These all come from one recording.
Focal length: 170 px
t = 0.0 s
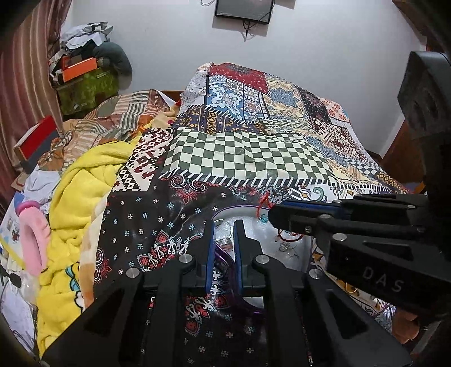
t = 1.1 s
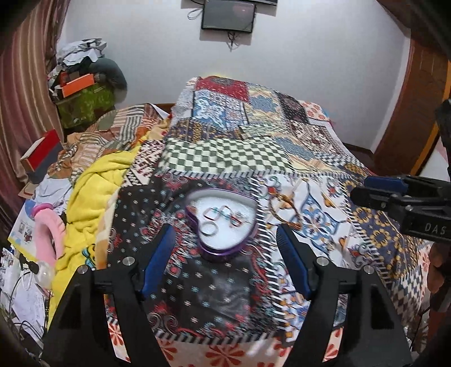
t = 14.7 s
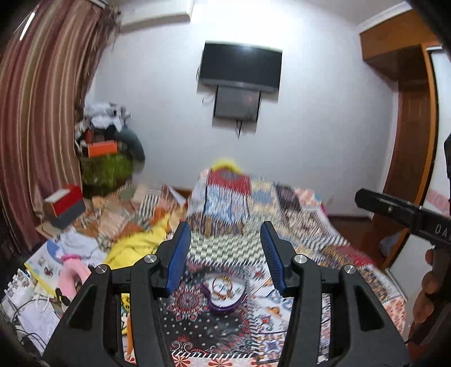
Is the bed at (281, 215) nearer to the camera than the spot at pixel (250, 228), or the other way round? The spot at pixel (250, 228).
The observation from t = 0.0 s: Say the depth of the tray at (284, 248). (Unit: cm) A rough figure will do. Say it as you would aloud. Fifteen centimetres.
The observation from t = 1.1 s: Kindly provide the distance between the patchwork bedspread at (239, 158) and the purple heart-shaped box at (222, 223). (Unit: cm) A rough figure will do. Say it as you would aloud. Sixteen centimetres.
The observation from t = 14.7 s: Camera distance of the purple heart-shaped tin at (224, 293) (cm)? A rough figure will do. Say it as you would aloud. Thirty-two centimetres.
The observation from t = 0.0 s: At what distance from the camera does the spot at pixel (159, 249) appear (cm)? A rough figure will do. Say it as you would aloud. Fifteen centimetres.
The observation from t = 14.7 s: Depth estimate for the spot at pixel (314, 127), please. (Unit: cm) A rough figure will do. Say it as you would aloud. One hundred fifty-two centimetres.
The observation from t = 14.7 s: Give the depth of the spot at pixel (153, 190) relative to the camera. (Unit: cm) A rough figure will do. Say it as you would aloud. One hundred eleven centimetres.
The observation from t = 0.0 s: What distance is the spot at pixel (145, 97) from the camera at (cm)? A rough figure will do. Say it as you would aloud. Seventy-six centimetres.
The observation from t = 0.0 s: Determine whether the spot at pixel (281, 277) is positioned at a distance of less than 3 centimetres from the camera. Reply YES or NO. NO.
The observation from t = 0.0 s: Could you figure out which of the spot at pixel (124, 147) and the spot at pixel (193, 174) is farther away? The spot at pixel (124, 147).
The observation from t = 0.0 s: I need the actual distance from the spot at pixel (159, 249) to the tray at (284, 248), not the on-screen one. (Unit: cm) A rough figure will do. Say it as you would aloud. Twelve centimetres.
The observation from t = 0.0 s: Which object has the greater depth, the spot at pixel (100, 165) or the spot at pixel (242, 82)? The spot at pixel (242, 82).
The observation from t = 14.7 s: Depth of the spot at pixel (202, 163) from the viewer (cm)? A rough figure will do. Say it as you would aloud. One hundred seventy centimetres.
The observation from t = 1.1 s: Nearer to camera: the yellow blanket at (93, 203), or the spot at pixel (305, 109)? The yellow blanket at (93, 203).
